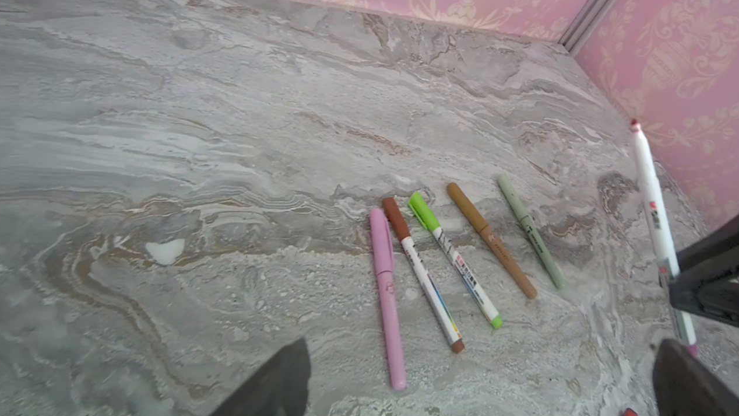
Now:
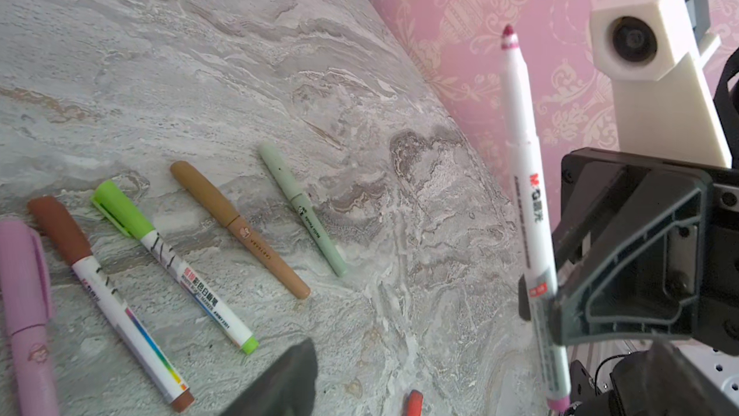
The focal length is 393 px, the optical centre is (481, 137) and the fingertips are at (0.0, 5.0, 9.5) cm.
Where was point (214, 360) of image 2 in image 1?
[474, 326]
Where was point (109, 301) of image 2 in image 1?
[419, 267]
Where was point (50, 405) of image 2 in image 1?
[396, 320]
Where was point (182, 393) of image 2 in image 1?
[458, 340]
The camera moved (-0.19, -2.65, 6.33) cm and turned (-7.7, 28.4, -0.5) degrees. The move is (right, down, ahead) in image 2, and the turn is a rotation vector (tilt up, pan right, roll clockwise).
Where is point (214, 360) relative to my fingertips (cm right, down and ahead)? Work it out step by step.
In image 1: (474, 326)
Lens distortion: small
With the camera's turn undone = (474, 326) rotated by (7.7, -28.4, 0.5) degrees = (264, 284)
Disparity in y = 284 - 360 = -76 px
Pixels from centre = 284 - 137 = 147 px
Depth = (focal length * move down - pixels from centre * move ahead) / disparity = (393 * (-2.65) - 147 * 6.33) / (-76) = (-1041.45 - 930.51) / (-76) = -1971.96 / (-76) = 25.9 cm
Right of the camera: about -17.6 cm
Down from the camera: about 13.8 cm
From the fingertips = (right, down, depth) - fingertips = (-17.6, 13.8, 25.9) - (0.0, 5.0, 9.5) = (-17.6, 8.8, 16.4) cm
Between the fingers? no
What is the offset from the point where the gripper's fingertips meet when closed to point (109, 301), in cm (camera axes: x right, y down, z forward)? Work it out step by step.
In image 1: (419, 267)
Lens distortion: small
With the camera's turn undone = (419, 267) rotated by (7.7, -28.4, 0.5) degrees = (187, 231)
Disparity in x = 187 - 109 = 78 px
Pixels from centre = 187 - 481 = -294 px
Depth = (focal length * move right - pixels from centre * move ahead) / disparity = (393 * (-0.19) - (-294) * 6.33) / 78 = (-74.67 - (-1861.02)) / 78 = 1786.35 / 78 = 22.9 cm
Right of the camera: about -21.7 cm
Down from the camera: about 9.0 cm
From the fingertips = (right, down, depth) - fingertips = (-21.7, 9.0, 22.9) - (0.0, 5.0, 9.5) = (-21.7, 4.0, 13.4) cm
Between the fingers? no
